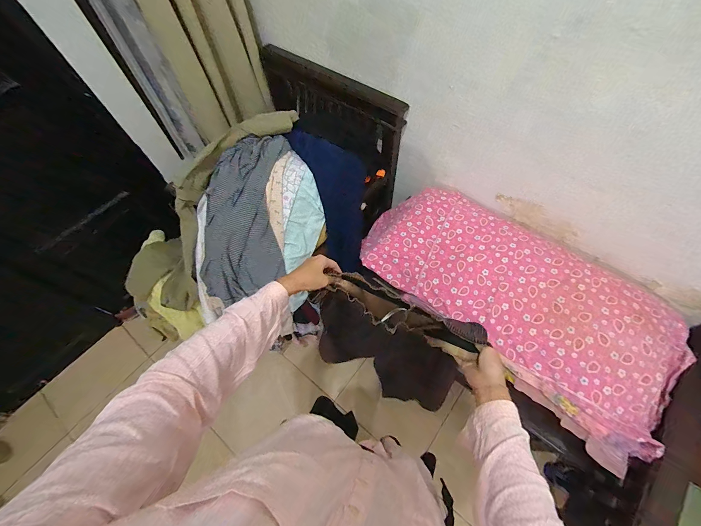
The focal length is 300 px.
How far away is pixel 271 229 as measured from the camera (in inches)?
33.58

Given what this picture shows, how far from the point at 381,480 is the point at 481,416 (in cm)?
18.0

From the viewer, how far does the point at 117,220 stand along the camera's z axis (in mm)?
1264

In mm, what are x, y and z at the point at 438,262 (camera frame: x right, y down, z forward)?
(267, -1, 915)

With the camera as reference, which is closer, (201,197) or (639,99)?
(639,99)

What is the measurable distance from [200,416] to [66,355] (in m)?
1.599

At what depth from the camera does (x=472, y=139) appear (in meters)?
0.993

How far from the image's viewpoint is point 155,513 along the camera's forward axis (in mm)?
231

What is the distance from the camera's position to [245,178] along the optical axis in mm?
857

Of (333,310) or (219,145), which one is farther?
(333,310)

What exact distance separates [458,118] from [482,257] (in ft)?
1.528

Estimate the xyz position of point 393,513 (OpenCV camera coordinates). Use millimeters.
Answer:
(45, 259, 312)

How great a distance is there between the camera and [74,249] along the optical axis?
1198 millimetres

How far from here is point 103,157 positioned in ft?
3.433

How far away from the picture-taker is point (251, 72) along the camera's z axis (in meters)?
1.181

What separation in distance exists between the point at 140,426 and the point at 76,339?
162.3cm

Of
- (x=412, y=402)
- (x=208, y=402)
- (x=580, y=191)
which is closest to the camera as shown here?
(x=208, y=402)

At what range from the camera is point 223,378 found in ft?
1.433

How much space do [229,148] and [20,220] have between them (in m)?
0.713

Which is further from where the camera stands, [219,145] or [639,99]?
[219,145]

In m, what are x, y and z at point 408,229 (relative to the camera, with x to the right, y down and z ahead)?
(0.189, -0.108, 0.974)

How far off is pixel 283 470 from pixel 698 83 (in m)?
0.952

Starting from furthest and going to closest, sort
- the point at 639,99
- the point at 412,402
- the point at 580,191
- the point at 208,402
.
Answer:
the point at 412,402 > the point at 580,191 > the point at 639,99 > the point at 208,402
